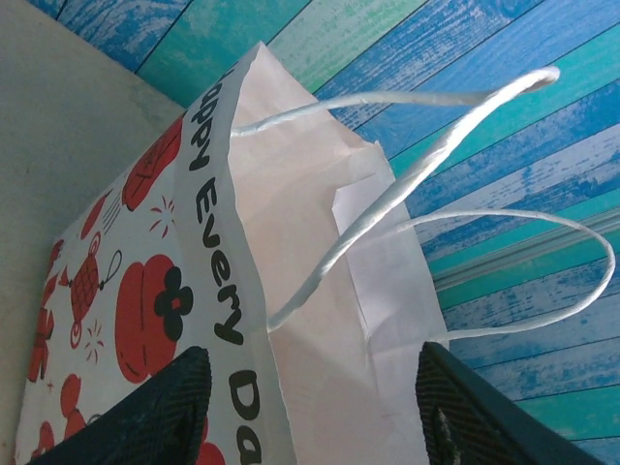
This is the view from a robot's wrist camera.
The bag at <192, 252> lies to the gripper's left.
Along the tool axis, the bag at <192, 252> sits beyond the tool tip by 5.6 centimetres.
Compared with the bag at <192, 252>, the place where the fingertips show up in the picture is lower.
